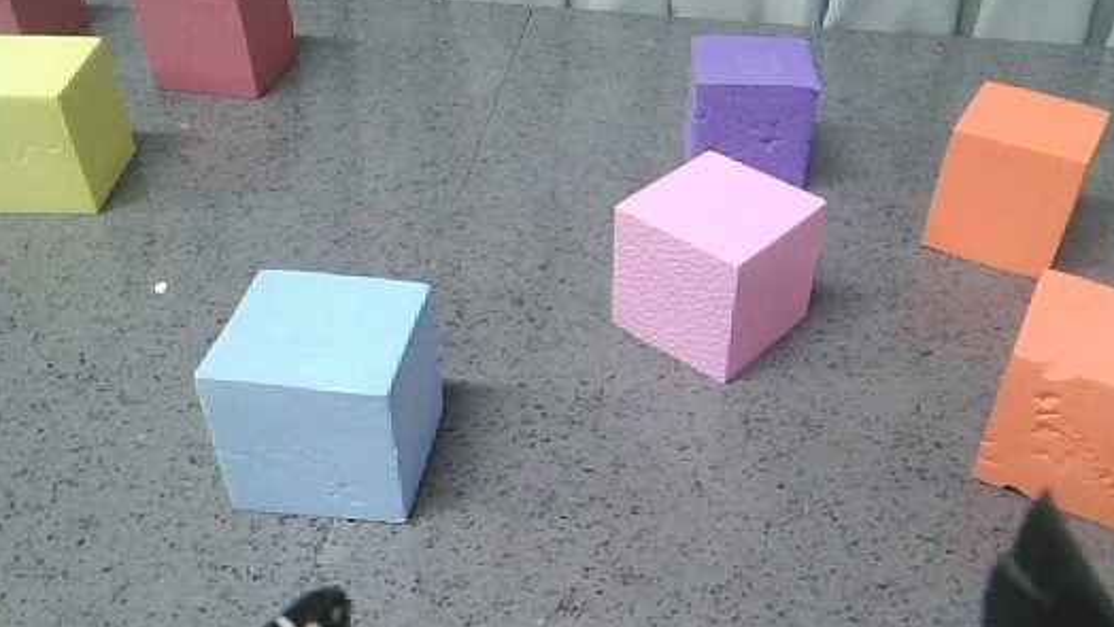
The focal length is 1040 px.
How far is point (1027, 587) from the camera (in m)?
0.106
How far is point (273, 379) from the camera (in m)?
0.322
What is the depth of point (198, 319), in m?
0.436
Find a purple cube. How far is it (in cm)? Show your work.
Pixel: (753, 86)
Edges: (690, 104), (815, 113)
Apparent size = √((815 − 690)² + (113 − 104)²) = 125 px
True size ≈ 6.1 cm
Depth = focal length × true size ÷ apparent size = 1040 × 6.1 ÷ 125 = 50.8 cm
